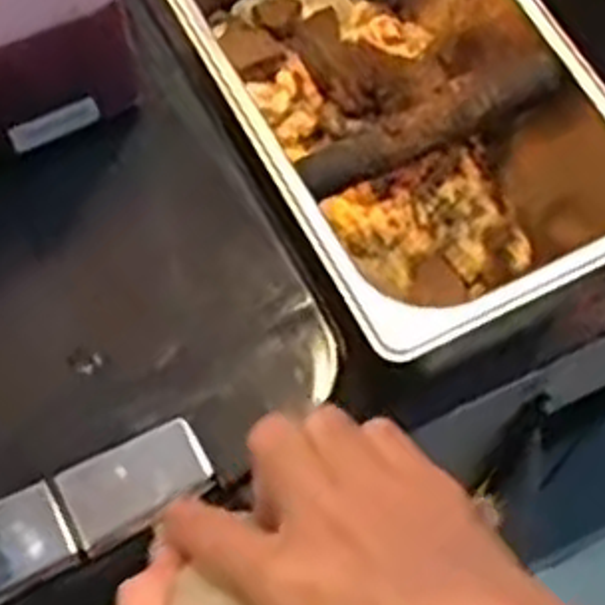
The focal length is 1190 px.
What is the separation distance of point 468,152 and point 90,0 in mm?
311

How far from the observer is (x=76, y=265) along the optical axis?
510 millimetres

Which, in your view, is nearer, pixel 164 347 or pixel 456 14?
pixel 164 347

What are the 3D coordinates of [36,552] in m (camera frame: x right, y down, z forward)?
(-0.100, 0.094, 0.449)

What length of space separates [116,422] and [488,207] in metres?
0.306

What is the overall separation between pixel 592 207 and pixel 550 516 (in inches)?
41.55

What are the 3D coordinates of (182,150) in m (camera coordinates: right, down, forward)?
(-0.053, -0.067, 0.526)

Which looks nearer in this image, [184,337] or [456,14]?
[184,337]

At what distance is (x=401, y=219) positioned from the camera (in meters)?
0.680

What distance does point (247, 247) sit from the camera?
0.508m

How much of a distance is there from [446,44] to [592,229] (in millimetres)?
142

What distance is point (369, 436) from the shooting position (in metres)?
0.414

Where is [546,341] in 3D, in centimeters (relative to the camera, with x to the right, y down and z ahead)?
(14.5, 2.3, 70.4)

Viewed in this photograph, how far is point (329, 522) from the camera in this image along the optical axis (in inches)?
15.03

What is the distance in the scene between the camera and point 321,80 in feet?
2.203

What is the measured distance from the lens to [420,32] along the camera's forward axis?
71.5cm

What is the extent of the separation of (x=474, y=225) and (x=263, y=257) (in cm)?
21.8

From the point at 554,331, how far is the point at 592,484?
999 millimetres

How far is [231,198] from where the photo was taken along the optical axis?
0.520 meters

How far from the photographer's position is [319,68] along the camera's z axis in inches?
26.60
